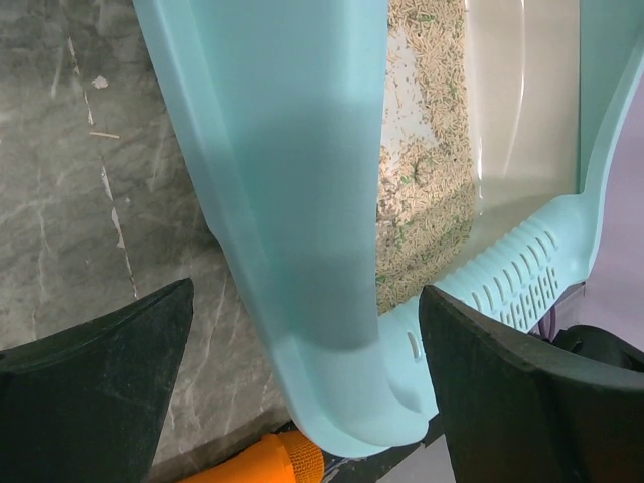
How far off is pixel x=106, y=260 from whoever took this picture?
21.6 centimeters from the camera.
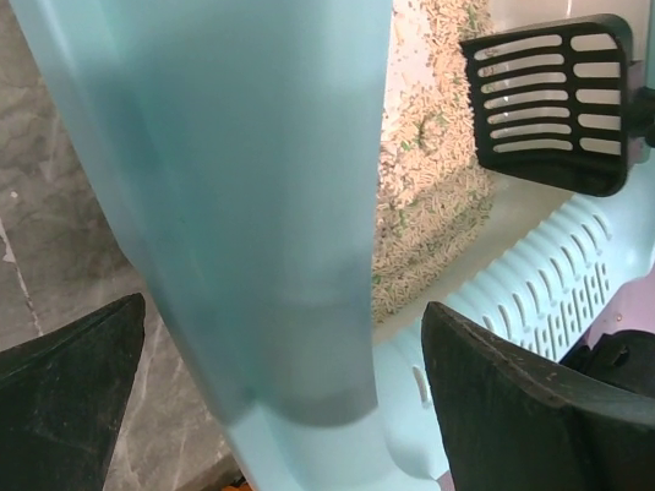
How far off is pixel x=546, y=314 from whoever took this picture?
26.3 centimeters from the camera.
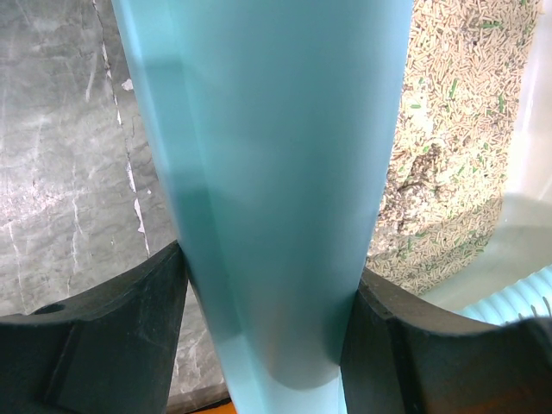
How far off is pixel x=407, y=351 from whoever took this picture?
6.2 centimeters from the camera.
